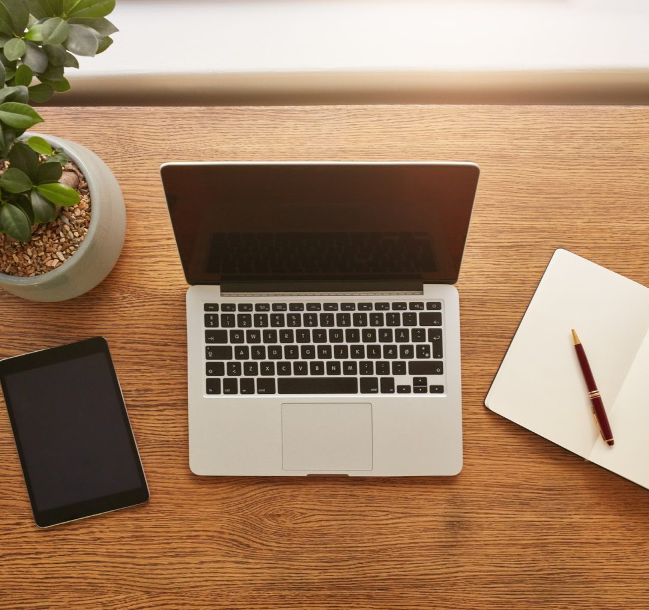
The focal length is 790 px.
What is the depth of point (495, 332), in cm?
90.6
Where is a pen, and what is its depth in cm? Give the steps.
Pixel: (593, 392)
Endpoints: (572, 328), (610, 445)
Apparent span = √((610 - 572)² + (445 - 328)²) = 123 px
Real span ≈ 13.5 cm
Distance from the camera = focal length · real span / apparent span = 790 · 13.5 / 123 = 86.7 cm
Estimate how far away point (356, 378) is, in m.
0.89
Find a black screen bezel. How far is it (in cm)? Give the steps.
Pixel: (310, 283)
Endpoints: (172, 226), (466, 236)
Apparent span = √((466 - 172)² + (236 - 226)²) = 294 px
Real span ≈ 32.9 cm
Distance from the camera = focal length · real span / apparent span = 790 · 32.9 / 294 = 88.4 cm
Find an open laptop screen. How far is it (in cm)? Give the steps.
Pixel: (319, 221)
Endpoints: (171, 219), (467, 221)
Apparent span = √((467 - 171)² + (221 - 219)²) = 296 px
Real span ≈ 31.0 cm
Distance from the camera = focal length · real span / apparent span = 790 · 31.0 / 296 = 82.7 cm
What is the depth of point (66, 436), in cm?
88.5
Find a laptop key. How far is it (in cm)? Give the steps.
Pixel: (317, 385)
Endpoints: (277, 385), (357, 385)
Apparent span = 357 - 277 = 80 px
Real span ≈ 9.0 cm
Distance from the camera = focal length · real span / apparent span = 790 · 9.0 / 80 = 88.9 cm
